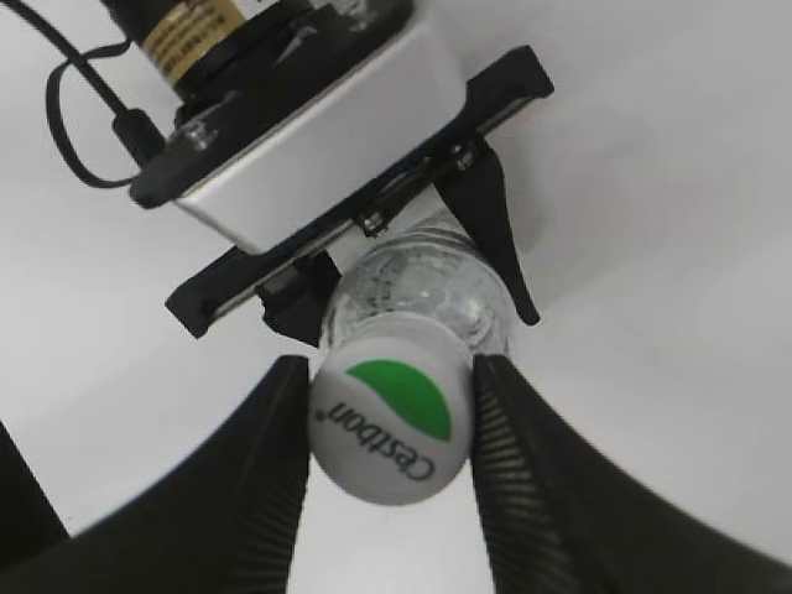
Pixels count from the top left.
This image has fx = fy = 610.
Q1. Depth to the white cap seen at (390, 427), please.
A. 0.111 m
B. 0.070 m
A1. A.

